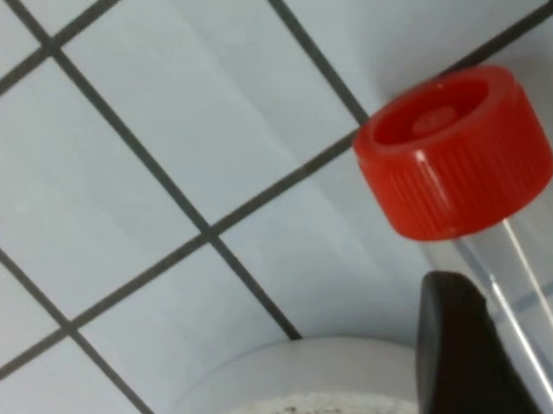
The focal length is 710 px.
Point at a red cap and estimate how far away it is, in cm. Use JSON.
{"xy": [455, 155], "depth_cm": 10.6}
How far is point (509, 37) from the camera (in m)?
0.131
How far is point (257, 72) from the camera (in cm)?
13.6
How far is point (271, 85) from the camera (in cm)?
13.6
